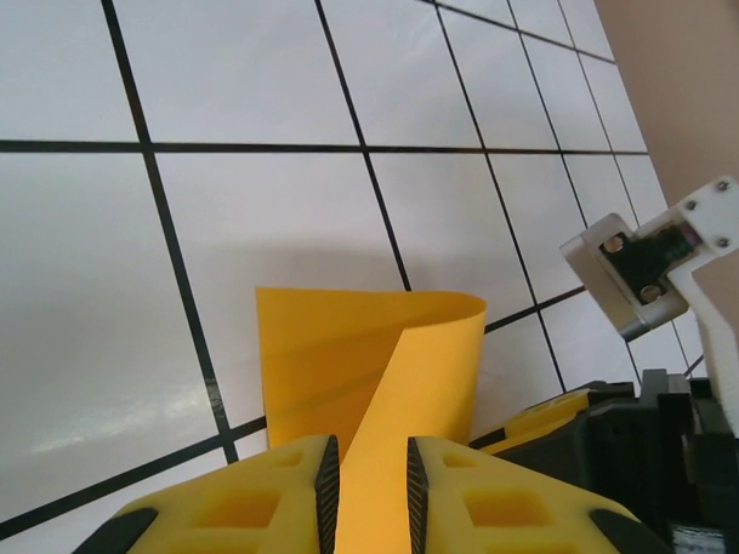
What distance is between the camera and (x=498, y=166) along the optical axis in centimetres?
29.8

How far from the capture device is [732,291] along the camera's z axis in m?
0.51

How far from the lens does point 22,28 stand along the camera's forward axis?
0.481 ft

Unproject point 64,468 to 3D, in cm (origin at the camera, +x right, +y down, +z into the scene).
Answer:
(-8.1, 5.1, 12.5)

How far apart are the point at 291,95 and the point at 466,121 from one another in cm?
12.4

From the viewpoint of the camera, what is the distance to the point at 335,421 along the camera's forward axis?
17.8 centimetres

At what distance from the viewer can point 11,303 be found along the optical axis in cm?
12.7

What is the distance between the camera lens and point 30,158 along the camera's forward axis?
0.454ft

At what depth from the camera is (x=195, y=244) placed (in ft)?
0.54

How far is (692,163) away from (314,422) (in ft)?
1.76

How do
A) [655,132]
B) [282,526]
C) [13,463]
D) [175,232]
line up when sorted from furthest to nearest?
[655,132] > [175,232] > [13,463] > [282,526]

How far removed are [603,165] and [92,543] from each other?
43.8 cm

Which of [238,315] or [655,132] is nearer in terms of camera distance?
[238,315]

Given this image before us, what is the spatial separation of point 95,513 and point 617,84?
0.55 metres

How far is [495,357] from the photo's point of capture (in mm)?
249

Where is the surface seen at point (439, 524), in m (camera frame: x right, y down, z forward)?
(0.009, 0.033, 0.062)

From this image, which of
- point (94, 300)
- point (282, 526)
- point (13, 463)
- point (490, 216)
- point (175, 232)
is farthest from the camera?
point (490, 216)

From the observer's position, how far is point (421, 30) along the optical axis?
285 millimetres

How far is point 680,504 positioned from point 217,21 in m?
0.23

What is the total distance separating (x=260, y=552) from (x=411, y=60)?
0.27 m

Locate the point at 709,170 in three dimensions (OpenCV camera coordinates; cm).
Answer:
(36.3, -11.4, 51.2)

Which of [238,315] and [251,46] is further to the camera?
[251,46]
